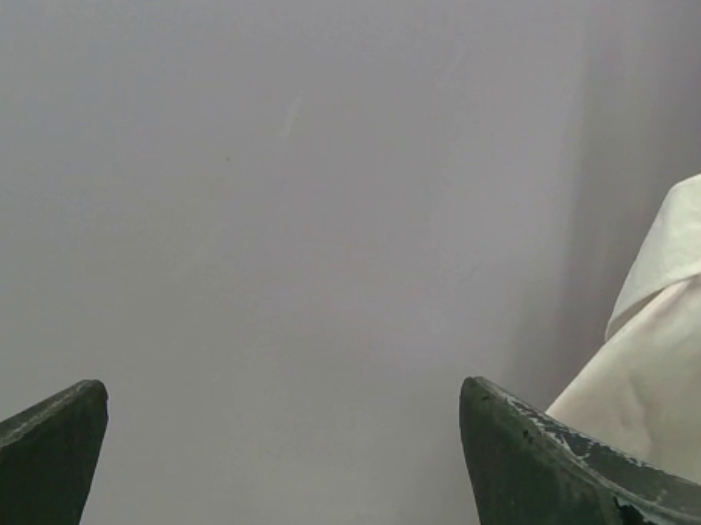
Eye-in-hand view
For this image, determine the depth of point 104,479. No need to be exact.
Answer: Approx. 29 cm.
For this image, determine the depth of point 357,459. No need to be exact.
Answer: Approx. 35 cm.
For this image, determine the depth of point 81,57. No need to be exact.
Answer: Approx. 23 cm.
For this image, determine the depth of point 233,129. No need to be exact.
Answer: Approx. 26 cm.
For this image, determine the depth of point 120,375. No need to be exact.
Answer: Approx. 28 cm.
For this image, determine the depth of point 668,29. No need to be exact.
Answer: Approx. 34 cm.
